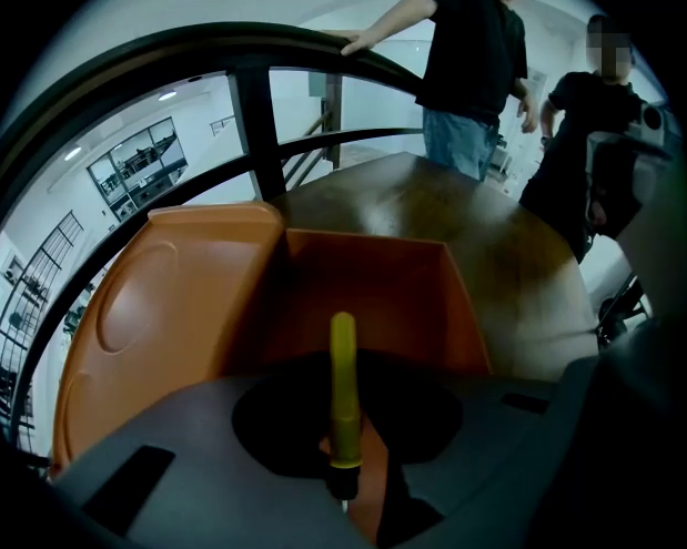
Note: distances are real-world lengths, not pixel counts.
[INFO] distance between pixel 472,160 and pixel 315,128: 221.3 cm
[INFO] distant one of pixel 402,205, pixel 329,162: pixel 329,162
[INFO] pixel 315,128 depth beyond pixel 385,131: 131.6 cm
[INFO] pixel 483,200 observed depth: 28.8 cm
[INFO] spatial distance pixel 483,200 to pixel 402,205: 23.0 cm
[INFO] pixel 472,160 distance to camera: 40.3 cm
